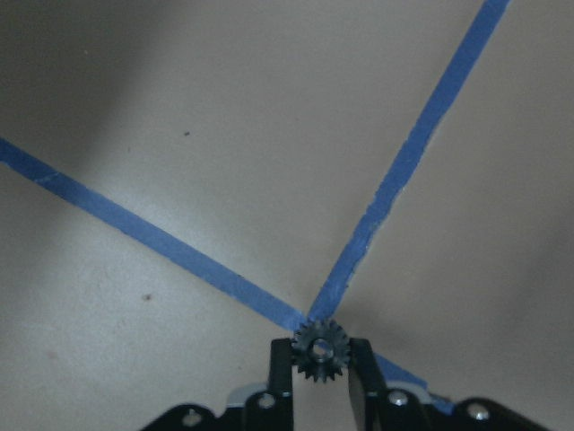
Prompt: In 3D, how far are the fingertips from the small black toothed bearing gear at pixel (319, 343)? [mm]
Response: 15

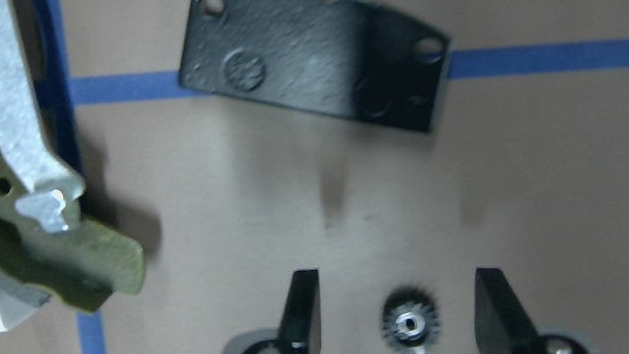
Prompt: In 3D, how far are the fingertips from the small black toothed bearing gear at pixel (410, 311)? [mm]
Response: 51

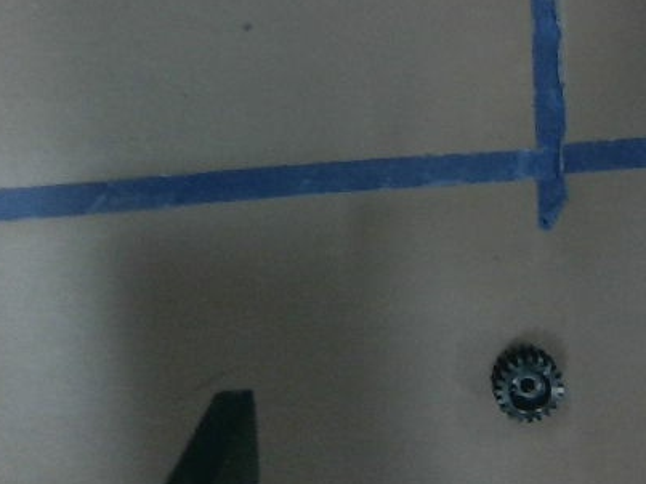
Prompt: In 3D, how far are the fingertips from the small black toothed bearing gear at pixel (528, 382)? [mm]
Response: 83

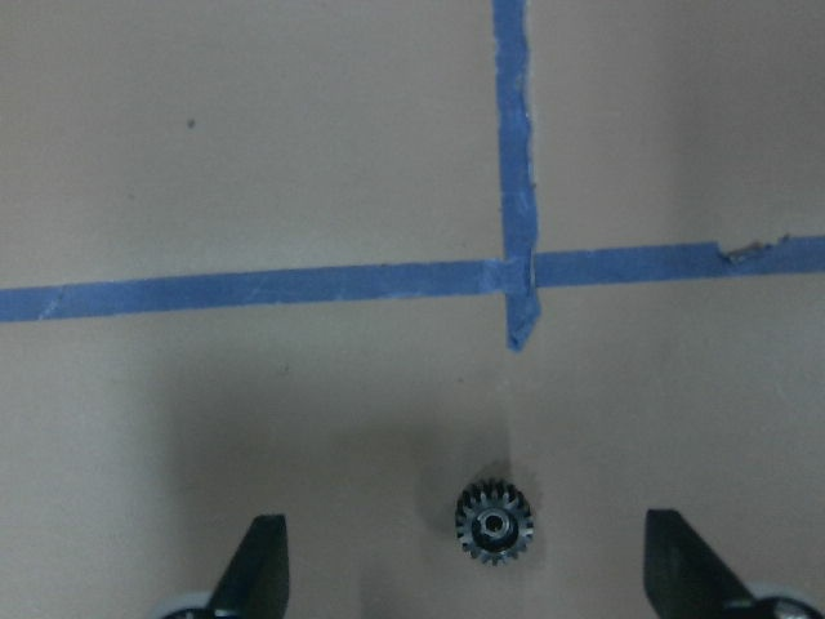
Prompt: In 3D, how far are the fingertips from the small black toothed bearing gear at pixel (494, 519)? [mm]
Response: 16

